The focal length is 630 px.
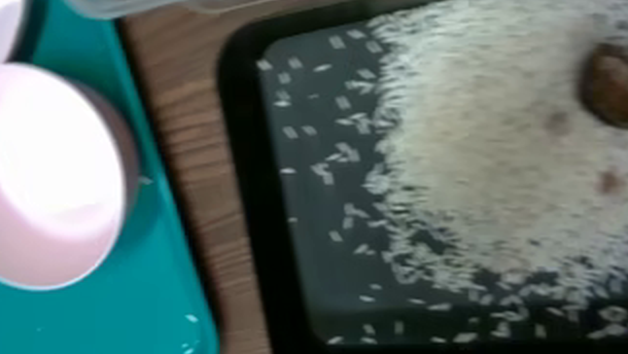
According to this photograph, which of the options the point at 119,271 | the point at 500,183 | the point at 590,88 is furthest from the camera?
the point at 119,271

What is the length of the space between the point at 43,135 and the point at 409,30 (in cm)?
20.1

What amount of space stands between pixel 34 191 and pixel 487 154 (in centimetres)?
24.4

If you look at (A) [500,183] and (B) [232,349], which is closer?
(A) [500,183]

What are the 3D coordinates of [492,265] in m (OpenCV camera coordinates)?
(0.084, 0.042, 0.318)

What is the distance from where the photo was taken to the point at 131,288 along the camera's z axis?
361 mm

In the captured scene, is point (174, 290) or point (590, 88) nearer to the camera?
point (590, 88)

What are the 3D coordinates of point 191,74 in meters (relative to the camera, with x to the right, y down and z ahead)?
(-0.064, -0.053, 0.325)

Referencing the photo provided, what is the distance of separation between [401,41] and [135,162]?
147mm

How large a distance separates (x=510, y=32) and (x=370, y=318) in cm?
15.5

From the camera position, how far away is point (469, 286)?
323mm

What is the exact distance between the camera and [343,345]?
344 millimetres

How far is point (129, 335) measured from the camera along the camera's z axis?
36.9cm

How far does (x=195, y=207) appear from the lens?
34.3cm

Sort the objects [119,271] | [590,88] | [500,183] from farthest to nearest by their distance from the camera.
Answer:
1. [119,271]
2. [500,183]
3. [590,88]

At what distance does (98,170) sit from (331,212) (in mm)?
129

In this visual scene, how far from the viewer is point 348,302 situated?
338mm

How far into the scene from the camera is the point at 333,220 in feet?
1.076

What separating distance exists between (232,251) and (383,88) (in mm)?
120

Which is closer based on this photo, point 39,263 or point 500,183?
point 500,183

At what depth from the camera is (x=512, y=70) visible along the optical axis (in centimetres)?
29.4

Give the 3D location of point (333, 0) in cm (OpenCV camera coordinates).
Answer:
(0.8, -8.2, 30.0)

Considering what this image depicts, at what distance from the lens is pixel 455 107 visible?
0.990ft
